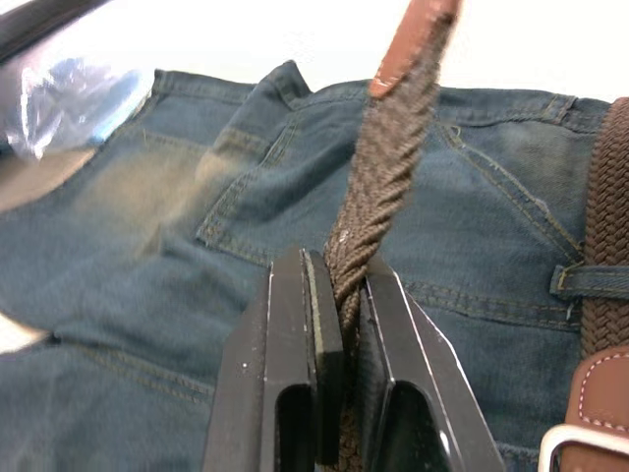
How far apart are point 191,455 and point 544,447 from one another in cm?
14.6

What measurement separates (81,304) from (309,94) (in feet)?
0.759

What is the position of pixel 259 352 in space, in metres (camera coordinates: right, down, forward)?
(-0.008, 0.018, 0.061)

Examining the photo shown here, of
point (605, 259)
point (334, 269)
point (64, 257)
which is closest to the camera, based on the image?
point (334, 269)

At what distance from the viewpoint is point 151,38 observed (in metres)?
0.404

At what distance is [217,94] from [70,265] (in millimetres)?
208

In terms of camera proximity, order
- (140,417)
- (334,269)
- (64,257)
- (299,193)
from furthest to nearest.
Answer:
1. (64,257)
2. (299,193)
3. (140,417)
4. (334,269)

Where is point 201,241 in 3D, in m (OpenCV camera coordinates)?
(-0.072, 0.004, 0.255)

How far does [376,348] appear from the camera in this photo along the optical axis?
0.063 meters

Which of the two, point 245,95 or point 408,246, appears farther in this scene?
point 245,95

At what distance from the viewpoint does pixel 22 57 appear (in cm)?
34.2

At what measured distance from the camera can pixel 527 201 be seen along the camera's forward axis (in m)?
0.195

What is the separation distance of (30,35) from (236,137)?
218mm

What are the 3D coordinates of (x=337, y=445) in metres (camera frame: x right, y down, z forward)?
(0.005, 0.037, 0.068)

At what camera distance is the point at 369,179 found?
2.99 inches

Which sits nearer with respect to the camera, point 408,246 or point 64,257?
point 408,246

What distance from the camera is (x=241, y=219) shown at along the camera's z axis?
256mm

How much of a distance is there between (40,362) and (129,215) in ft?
0.408

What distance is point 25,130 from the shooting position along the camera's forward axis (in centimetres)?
36.7

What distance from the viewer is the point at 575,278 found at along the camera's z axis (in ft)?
0.499

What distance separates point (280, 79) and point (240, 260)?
0.176 metres

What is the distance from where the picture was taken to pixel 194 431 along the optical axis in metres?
0.185

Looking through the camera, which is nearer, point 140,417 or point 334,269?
point 334,269
